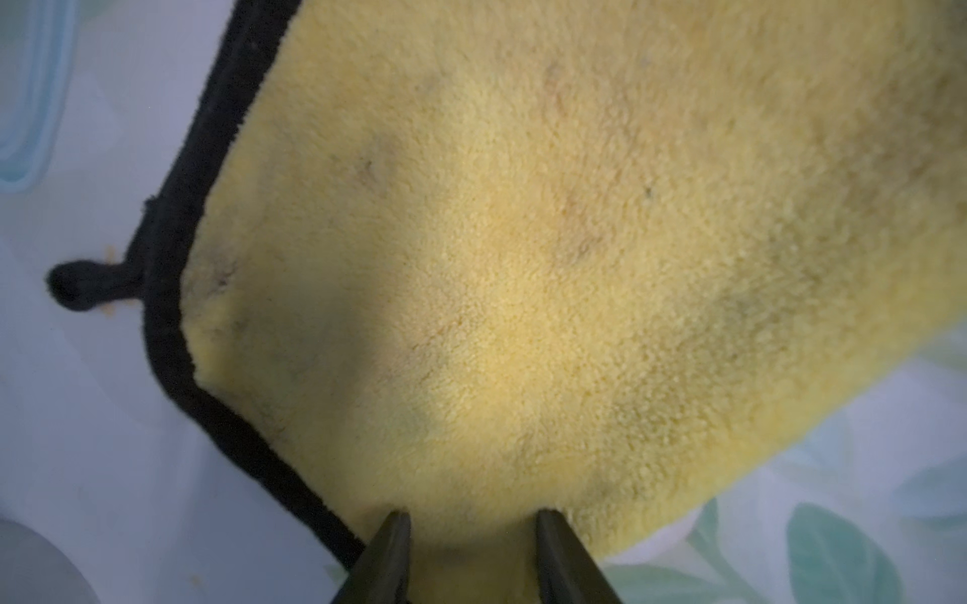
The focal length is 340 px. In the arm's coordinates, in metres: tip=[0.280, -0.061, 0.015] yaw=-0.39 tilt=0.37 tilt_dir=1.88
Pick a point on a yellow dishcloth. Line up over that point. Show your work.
Yellow dishcloth: pixel (575, 237)
Spot straight below the gripper: (475, 508)
Error right in the picture ≈ 0.023 m
Error up in the picture ≈ 0.069 m
Picture right, in the arm's axes = (cos(yaw), sin(yaw)) = (cos(-0.39), sin(-0.39)) = (0.925, -0.380)
Picture up, in the arm's axes = (-sin(yaw), cos(yaw)) = (0.380, 0.925)
Move = error right · picture right + error up · picture up = 0.023 · (0.925, -0.380) + 0.069 · (0.380, 0.925) = (0.047, 0.055) m
New position = tip + move = (0.280, -0.061) + (0.047, 0.055) = (0.327, -0.006) m
Distance to move = √(0.047² + 0.055²) = 0.072 m
Lined up before the move (within 0.02 m)? 0.072 ≥ 0.02, so no
